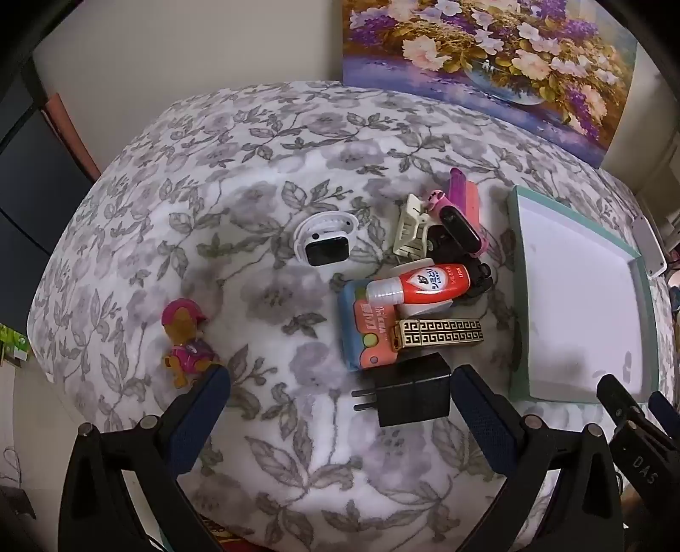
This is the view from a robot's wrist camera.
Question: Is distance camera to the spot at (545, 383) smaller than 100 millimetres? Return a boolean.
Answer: False

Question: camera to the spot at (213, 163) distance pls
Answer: 306 millimetres

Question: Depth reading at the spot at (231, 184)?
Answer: 274 millimetres

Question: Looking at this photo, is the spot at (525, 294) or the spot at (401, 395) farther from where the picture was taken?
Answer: The spot at (525, 294)

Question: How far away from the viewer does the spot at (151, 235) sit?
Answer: 260 millimetres

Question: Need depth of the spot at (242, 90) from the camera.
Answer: 424 millimetres

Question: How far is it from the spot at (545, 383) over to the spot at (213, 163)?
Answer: 471 millimetres

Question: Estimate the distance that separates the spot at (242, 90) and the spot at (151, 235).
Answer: 415 millimetres

